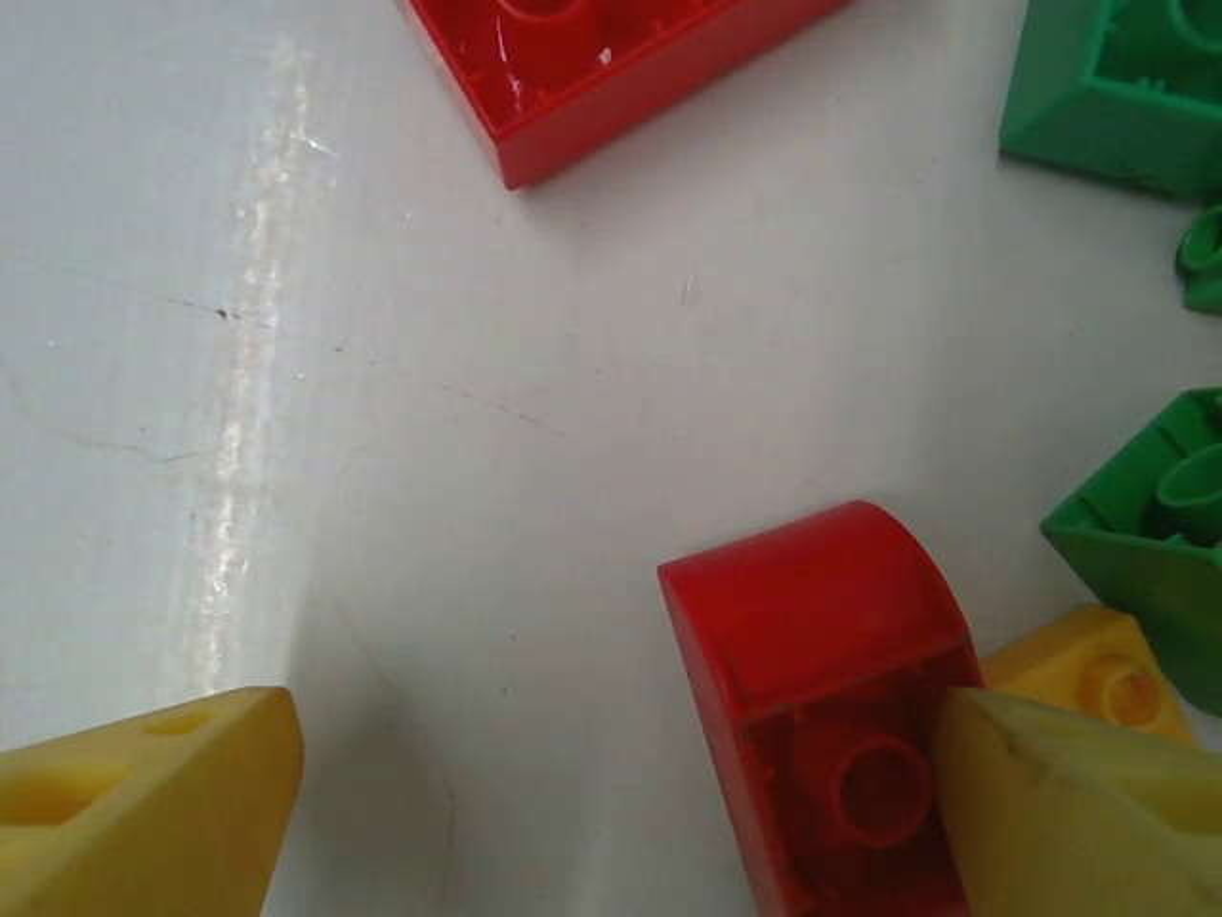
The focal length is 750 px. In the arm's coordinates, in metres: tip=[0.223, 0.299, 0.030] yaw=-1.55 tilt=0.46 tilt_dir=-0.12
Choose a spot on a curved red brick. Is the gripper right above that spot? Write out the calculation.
Curved red brick: at (821, 633)
Spot straight below the gripper: (609, 683)
Offset right in the picture ~ 0.024 m
Offset up in the picture ~ 0.012 m
Picture right, in the arm's axes = (cos(yaw), sin(yaw)) = (cos(-1.55), sin(-1.55)) = (0.021, -1.000)
Picture up, in the arm's axes = (-sin(yaw), cos(yaw)) = (1.000, 0.021)
Move = offset right * picture right + offset up * picture up = 0.024 * (0.021, -1.000) + 0.012 * (1.000, 0.021) = (0.013, -0.024) m
New position = tip + move = (0.223, 0.299) + (0.013, -0.024) = (0.236, 0.275) m
Length of the move = sqrt(0.013**2 + (-0.024)**2) = 0.027 m
Lined up (within 0.02 m)? 0.027 >= 0.02, so no
